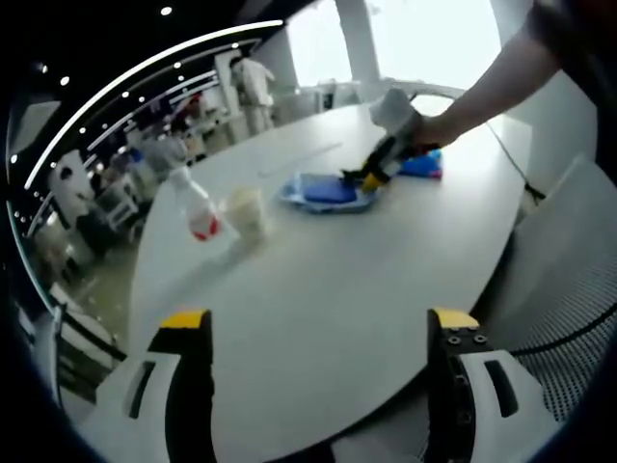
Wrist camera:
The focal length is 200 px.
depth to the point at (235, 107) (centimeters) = 429.4
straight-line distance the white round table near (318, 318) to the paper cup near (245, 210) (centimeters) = 19.6
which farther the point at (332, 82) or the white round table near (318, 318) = point at (332, 82)
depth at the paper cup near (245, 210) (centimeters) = 31.1
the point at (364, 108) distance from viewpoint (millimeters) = 1125
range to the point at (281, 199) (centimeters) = 42.2
